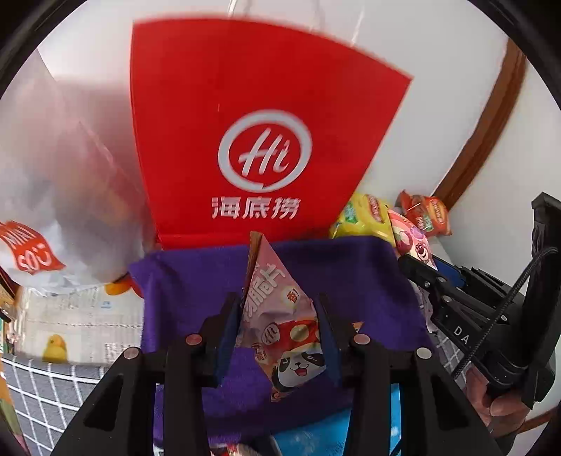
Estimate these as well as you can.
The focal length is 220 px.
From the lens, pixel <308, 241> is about 28.7 cm away.
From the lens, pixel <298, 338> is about 9.8 cm away.
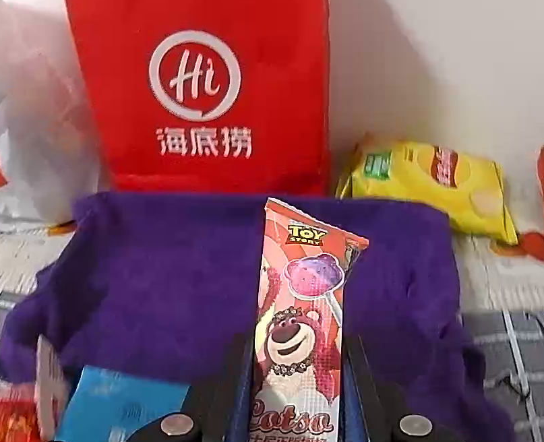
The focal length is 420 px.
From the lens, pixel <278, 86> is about 33.3 cm away.
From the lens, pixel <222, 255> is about 38.0 cm away.
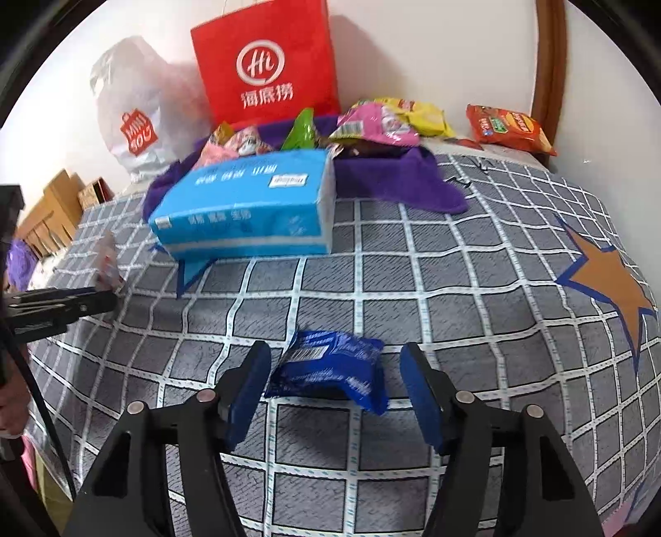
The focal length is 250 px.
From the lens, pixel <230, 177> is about 18.3 cm away.
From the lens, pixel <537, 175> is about 26.5 cm away.
